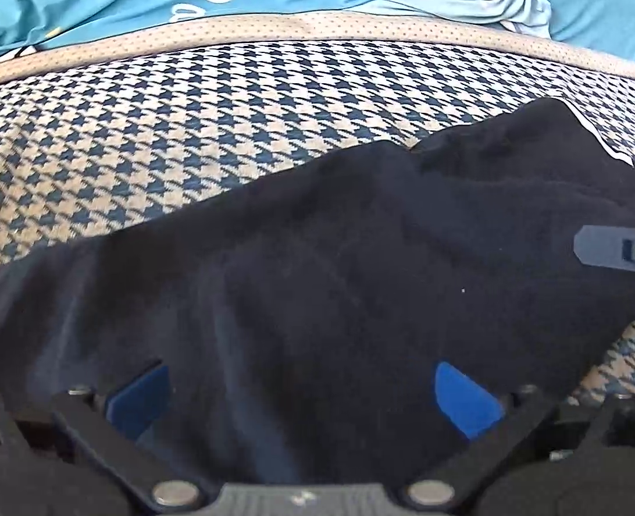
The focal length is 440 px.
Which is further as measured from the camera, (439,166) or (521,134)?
(521,134)

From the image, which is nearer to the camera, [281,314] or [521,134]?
[281,314]

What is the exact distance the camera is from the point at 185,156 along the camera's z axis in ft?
0.940

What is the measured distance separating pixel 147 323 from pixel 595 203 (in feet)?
0.931

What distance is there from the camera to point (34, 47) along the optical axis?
1.153ft

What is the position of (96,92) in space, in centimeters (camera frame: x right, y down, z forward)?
(-19.7, -15.0, 33.2)

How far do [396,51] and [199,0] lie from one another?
8.51 inches

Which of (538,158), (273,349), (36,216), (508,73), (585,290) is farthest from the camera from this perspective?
(508,73)

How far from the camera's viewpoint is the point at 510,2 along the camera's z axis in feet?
1.427

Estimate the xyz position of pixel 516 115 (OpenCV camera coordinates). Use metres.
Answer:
(0.152, -0.109, 0.295)

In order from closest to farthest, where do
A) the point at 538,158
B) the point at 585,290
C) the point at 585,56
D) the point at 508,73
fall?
the point at 585,290, the point at 538,158, the point at 508,73, the point at 585,56

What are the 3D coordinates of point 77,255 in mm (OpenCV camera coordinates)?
(-124, -2, 200)

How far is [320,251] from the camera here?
22.9 cm

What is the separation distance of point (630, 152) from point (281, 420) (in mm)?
423

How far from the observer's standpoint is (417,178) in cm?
25.2

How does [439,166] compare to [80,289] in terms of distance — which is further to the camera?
[439,166]

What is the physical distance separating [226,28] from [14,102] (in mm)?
225

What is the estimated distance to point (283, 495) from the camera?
0.199 ft

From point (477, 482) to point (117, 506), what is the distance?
0.059 metres

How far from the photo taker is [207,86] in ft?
1.116

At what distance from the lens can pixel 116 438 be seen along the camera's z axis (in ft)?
0.237

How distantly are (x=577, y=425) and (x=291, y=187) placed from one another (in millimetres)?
198

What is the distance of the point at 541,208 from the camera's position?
0.791 feet
